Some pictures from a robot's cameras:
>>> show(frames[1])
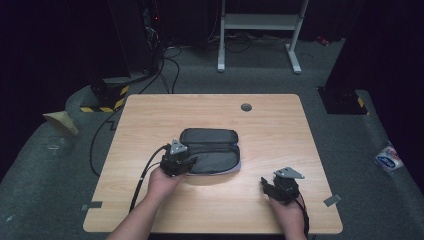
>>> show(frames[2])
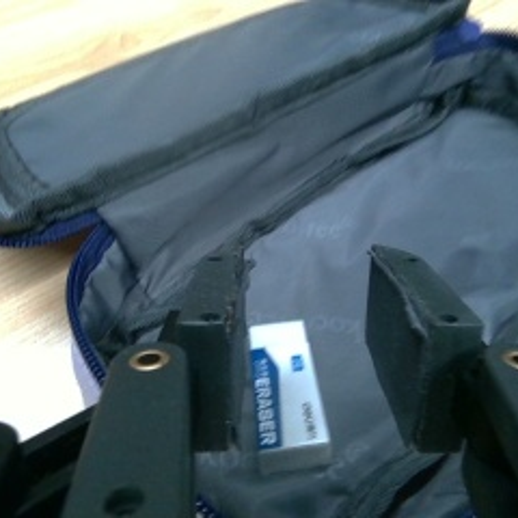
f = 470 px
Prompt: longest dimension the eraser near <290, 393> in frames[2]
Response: 4.1 cm

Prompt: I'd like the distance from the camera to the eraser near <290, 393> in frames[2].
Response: 13.4 cm

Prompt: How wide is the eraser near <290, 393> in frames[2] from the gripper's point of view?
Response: 1.9 cm

